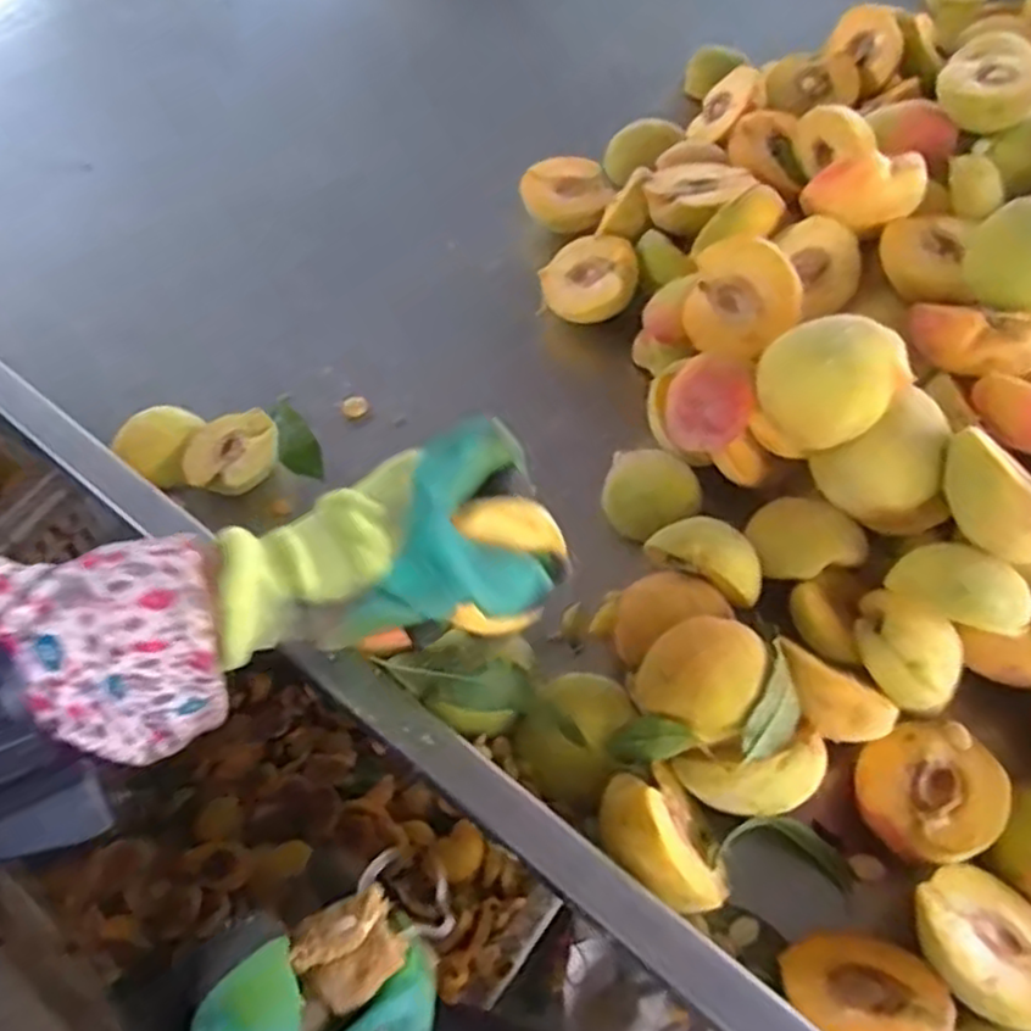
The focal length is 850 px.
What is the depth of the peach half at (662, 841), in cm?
35.6
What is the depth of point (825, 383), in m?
0.401
